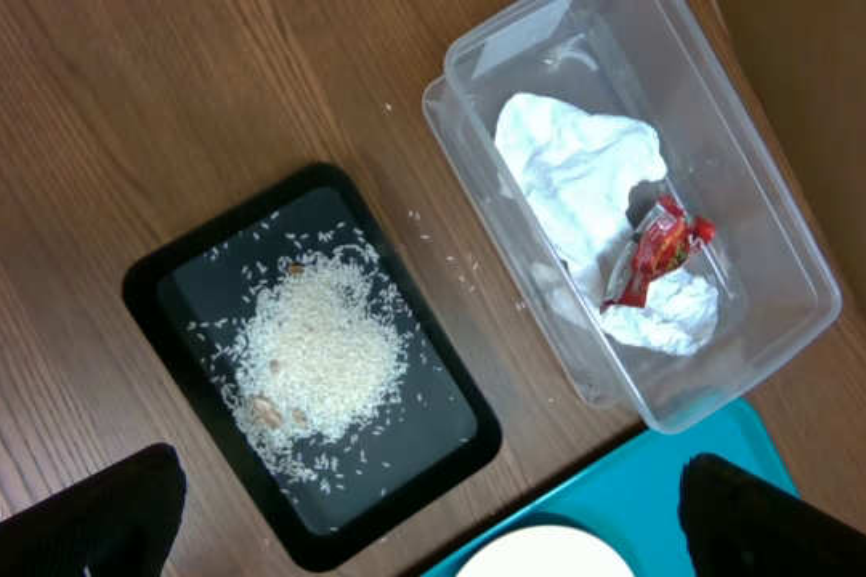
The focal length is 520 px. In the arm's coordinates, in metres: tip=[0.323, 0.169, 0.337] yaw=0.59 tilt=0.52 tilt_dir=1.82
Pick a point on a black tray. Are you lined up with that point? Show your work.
Black tray: at (185, 282)
Where the gripper would land: (354, 344)
Gap right in the picture ≈ -0.133 m
Gap up in the picture ≈ 0.048 m
Picture right, in the arm's axes = (cos(yaw), sin(yaw)) = (cos(0.59), sin(0.59)) = (0.831, 0.556)
Picture up, in the arm's axes = (-sin(yaw), cos(yaw)) = (-0.556, 0.831)
Move = gap right * picture right + gap up * picture up = -0.133 * (0.831, 0.556) + 0.048 * (-0.556, 0.831) = (-0.137, -0.034) m
New position = tip + move = (0.323, 0.169) + (-0.137, -0.034) = (0.186, 0.135) m
Length of the move = sqrt((-0.137)^2 + (-0.034)^2) = 0.141 m
Lined up (within 0.02 m)? 0.141 >= 0.02, so no
